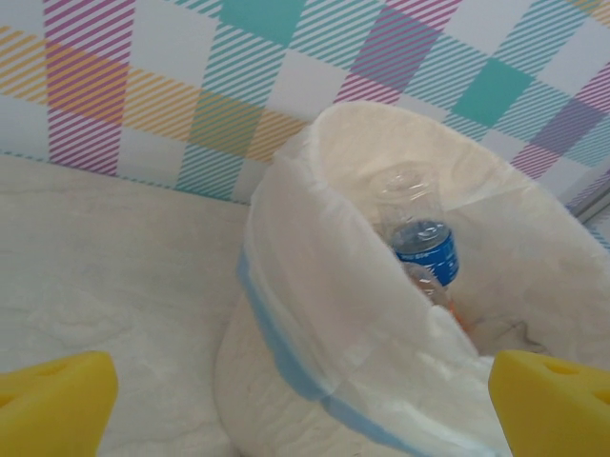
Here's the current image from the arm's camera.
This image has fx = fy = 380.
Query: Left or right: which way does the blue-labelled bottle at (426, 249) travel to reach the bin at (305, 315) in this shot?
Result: Left.
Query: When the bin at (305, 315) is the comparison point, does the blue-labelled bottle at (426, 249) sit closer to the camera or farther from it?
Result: Farther.
